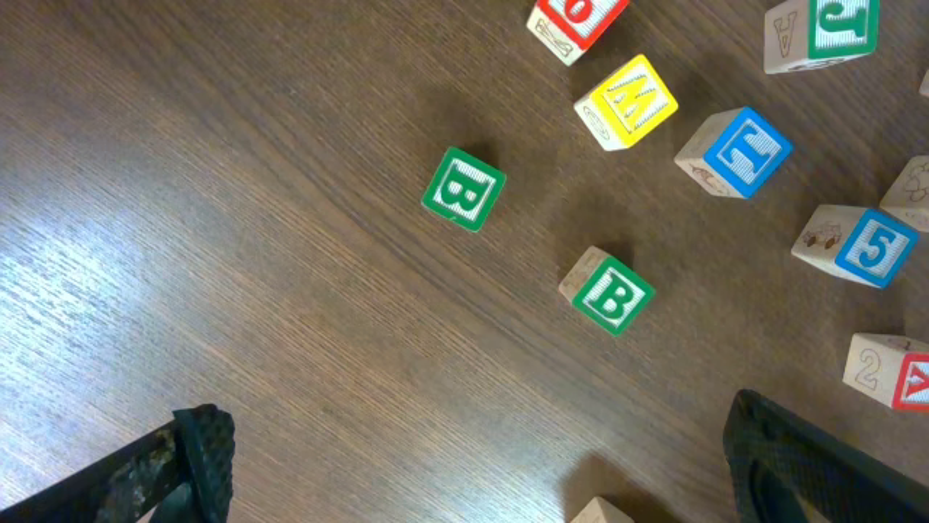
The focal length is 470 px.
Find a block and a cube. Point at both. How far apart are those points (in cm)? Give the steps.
Block: pixel (733, 153), depth ≈ 21.3 cm
Cube: pixel (820, 31), depth ≈ 20.5 cm
Gap in the image plane ≈ 6.2 cm
Depth gap = 21.3 − 20.5 = 0.8 cm
Total distance = √(gap in the image plane² + depth gap²) = √(6.2² + 0.8²) = 6.3 cm
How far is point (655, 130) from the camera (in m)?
0.242
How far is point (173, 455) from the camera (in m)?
0.076
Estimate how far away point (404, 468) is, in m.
0.275
